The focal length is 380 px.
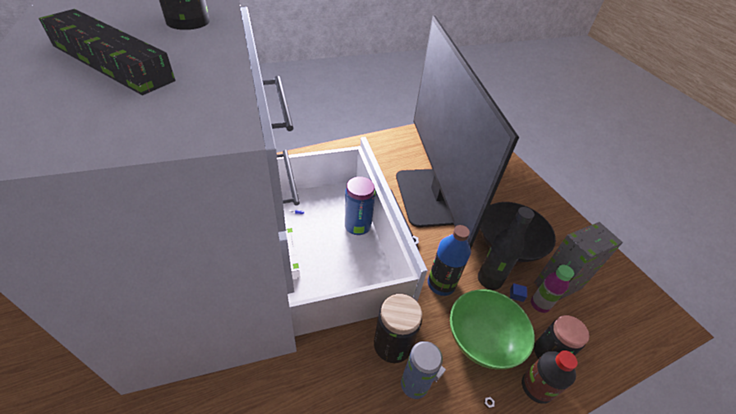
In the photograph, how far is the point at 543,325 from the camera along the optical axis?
831 millimetres

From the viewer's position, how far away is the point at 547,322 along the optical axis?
2.748 ft

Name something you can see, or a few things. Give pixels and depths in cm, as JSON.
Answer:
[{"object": "box", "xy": [109, 51], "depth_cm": 43.8}, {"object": "can", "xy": [421, 370], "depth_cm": 61.6}, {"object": "bottle", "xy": [552, 289], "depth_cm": 79.4}, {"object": "monitor", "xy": [455, 142], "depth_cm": 87.3}]

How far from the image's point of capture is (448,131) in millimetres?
913

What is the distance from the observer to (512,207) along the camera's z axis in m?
1.009

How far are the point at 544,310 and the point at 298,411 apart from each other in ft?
1.814

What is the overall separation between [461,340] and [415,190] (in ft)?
1.441

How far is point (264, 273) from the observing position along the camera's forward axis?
21.46 inches

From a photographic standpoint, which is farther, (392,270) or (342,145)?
(342,145)

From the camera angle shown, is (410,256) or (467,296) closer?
(410,256)

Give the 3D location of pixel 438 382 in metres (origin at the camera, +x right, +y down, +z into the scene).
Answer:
(0.134, 0.335, 0.733)

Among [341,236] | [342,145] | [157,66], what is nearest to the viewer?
[157,66]

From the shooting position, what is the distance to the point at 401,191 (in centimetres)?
107.6

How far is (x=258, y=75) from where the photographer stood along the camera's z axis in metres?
0.532

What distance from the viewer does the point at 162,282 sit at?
49.6 cm

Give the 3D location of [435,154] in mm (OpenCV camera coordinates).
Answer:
(178, -139, 1009)

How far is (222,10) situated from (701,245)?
263.2 cm

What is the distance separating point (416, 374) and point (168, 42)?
632mm
